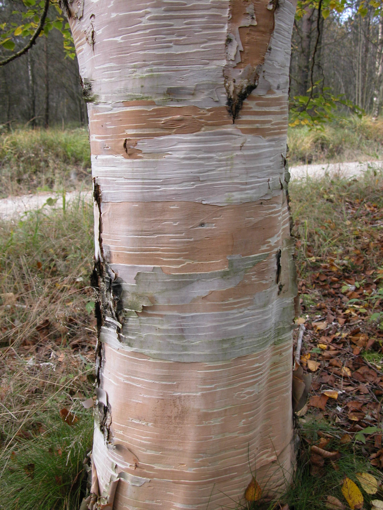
The distance from the camera to the black crack in bark @ (104, 290) comes out to 800mm.
The breadth of the fallen stick @ (299, 344) is about 14mm.
The fallen stick @ (299, 344) lies at a distance from the black crack in bark @ (104, 290) of about 807mm.
Along its longest axis, the black crack in bark @ (104, 290) measures 355mm.
